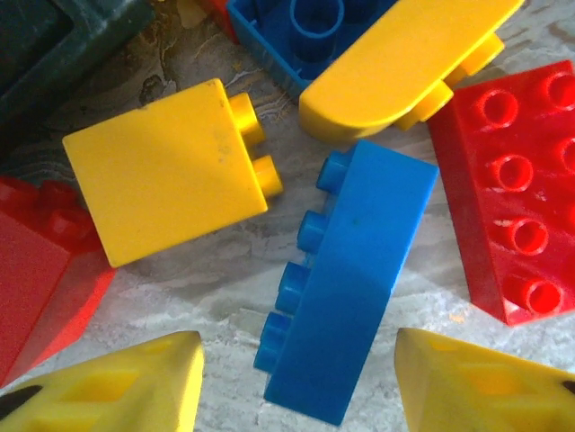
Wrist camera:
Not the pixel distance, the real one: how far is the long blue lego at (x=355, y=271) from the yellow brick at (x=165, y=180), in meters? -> 0.047 m
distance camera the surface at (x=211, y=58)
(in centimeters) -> 10.8 cm
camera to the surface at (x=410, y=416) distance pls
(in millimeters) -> 83 mm
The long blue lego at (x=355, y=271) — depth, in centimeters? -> 7.9 cm
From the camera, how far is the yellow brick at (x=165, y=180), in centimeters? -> 7.9 cm
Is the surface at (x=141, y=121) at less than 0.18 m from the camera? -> Yes
